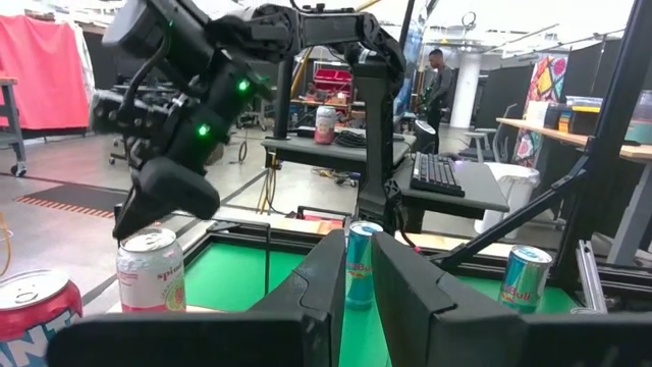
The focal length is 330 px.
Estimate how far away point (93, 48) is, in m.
4.793
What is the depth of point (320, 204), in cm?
318.2
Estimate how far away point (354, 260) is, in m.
0.511
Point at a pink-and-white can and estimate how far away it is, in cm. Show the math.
Position in the image: (151, 270)
Edge pixels: (116, 271), (183, 267)
Size in pixels = √((183 − 116)² + (271 − 267)²) = 67 px
Physical size ≈ 6.8 cm
Depth = focal length × physical size ÷ size in pixels = 330 × 6.8 ÷ 67 = 33.5 cm
